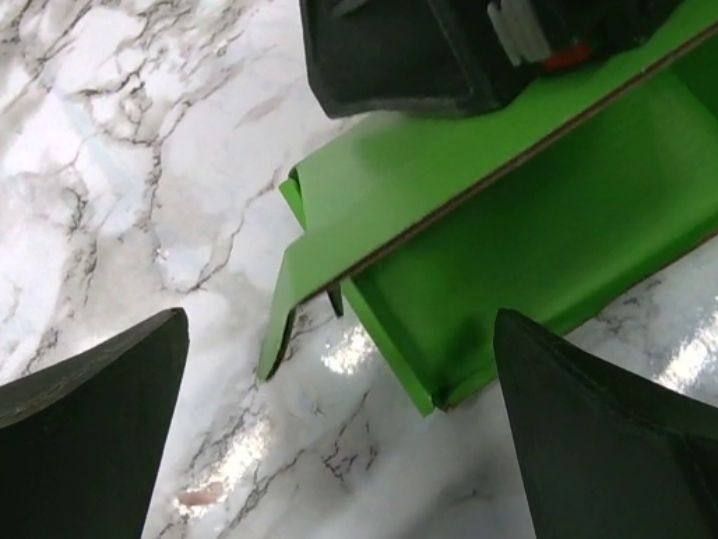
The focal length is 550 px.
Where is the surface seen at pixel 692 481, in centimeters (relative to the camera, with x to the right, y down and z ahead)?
(3.7, 2.4, 6.1)

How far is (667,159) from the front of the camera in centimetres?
16.7

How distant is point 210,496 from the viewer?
0.589ft

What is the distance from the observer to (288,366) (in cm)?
18.2

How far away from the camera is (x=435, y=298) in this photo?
17.5 cm

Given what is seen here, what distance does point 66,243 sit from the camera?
0.681 ft

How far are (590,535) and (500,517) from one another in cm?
7.8

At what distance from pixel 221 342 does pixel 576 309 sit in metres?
0.116

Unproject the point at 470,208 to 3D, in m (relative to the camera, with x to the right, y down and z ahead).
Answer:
(0.036, -0.020, 0.177)

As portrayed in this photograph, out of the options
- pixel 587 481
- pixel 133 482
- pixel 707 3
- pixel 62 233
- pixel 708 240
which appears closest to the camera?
pixel 707 3

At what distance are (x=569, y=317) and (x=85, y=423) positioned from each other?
0.432 ft

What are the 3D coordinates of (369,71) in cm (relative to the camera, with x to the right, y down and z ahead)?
(0.2, -4.4, 12.0)

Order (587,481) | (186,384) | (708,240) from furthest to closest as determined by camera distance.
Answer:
(186,384) → (708,240) → (587,481)

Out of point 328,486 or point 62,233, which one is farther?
point 62,233

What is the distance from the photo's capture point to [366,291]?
0.578ft

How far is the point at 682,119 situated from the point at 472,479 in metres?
0.129

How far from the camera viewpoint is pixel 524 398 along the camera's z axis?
0.124 metres

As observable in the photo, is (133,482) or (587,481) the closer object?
(587,481)

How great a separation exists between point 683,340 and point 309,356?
4.50 inches

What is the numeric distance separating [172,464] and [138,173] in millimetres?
106

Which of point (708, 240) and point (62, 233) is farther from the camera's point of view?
point (62, 233)

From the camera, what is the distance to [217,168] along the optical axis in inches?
7.88

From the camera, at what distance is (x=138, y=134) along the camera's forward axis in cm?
21.0
